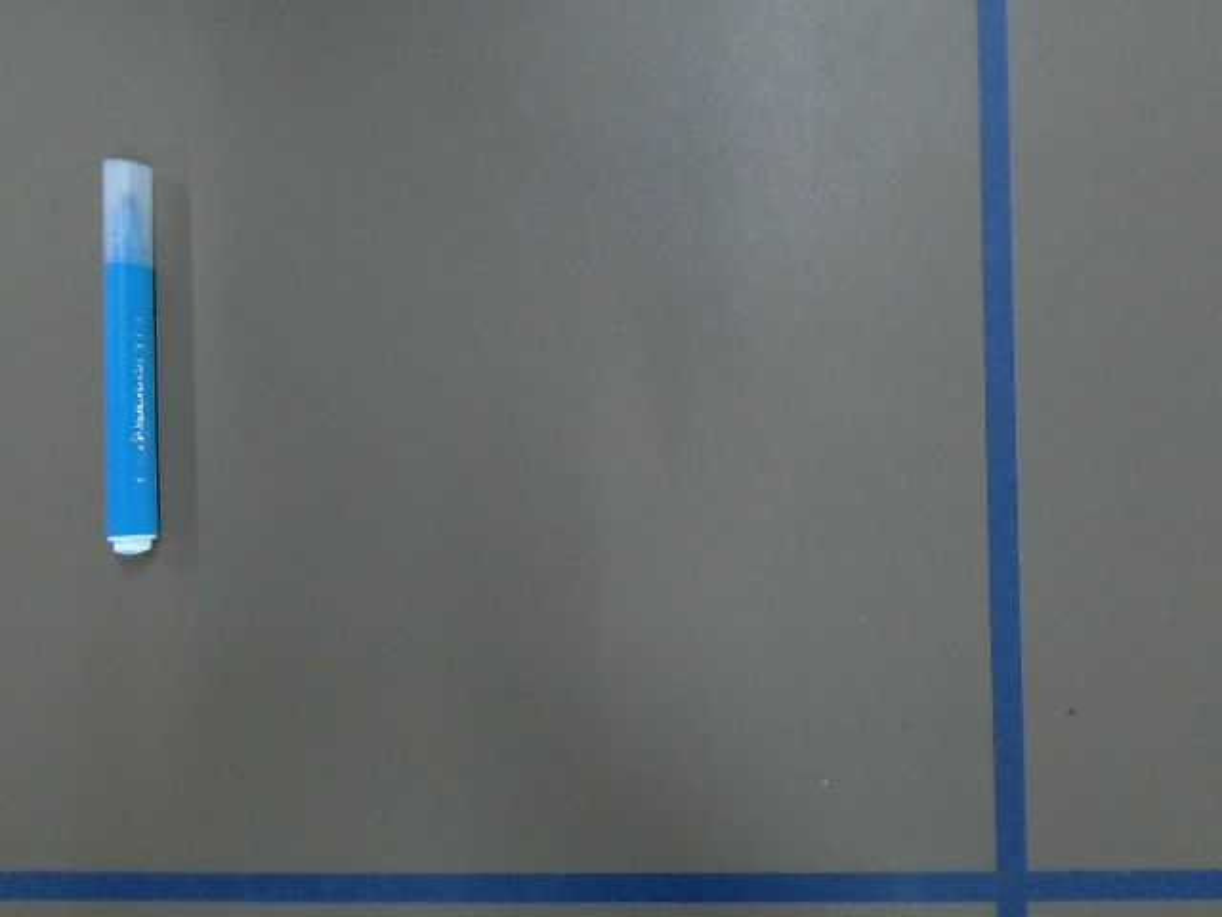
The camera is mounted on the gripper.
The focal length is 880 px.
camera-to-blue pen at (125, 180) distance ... 30.1 centimetres
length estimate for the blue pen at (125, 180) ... 13.4 centimetres
